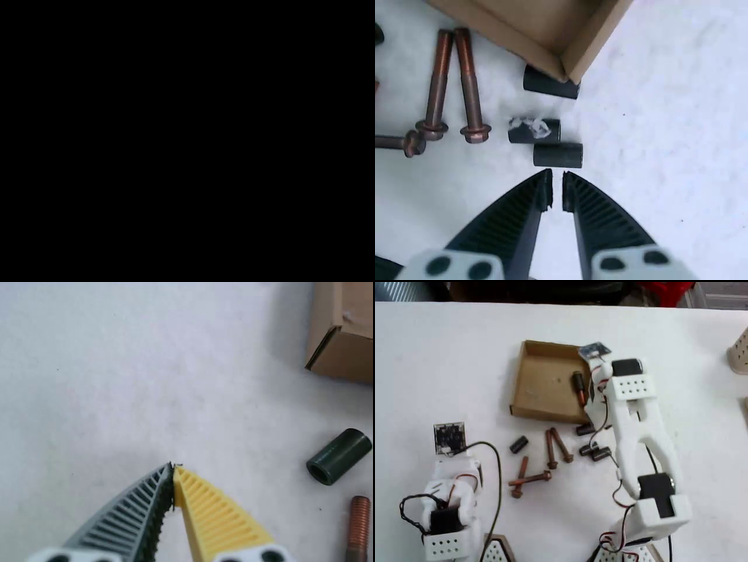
the white counter seen at x=679, y=117 vs the cardboard box seen at x=593, y=32 nearer: cardboard box
the dark sleeve seen at x=557, y=156 depth (from camera) (millimeters): 177
direct distance the spot at x=380, y=139–the white counter seen at x=679, y=117 (millimeters): 202
the cardboard box seen at x=593, y=32 ↔ the spot at x=601, y=58 distance (millimeters): 35
nearer of the spot at x=387, y=35 and the spot at x=470, y=166: spot at x=387, y=35
the spot at x=523, y=8 distance from lens (millimeters): 150
the spot at x=619, y=74 range from camera (millimeters): 168
